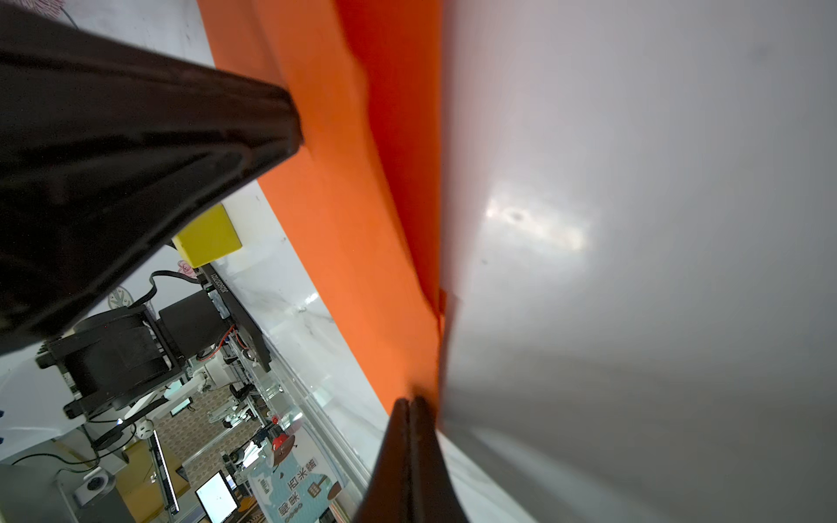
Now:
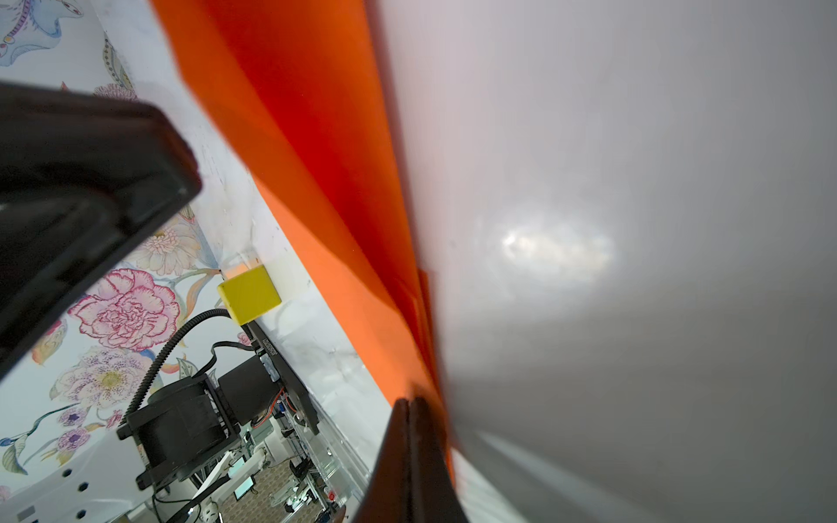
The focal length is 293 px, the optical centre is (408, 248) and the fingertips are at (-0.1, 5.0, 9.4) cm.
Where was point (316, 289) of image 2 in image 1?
[293, 252]
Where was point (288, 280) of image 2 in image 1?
[251, 224]
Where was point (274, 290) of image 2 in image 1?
[234, 232]
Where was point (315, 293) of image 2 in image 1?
[291, 254]
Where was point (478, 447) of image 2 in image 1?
[468, 439]
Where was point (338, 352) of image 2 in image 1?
[310, 312]
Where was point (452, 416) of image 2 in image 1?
[443, 405]
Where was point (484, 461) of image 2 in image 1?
[471, 448]
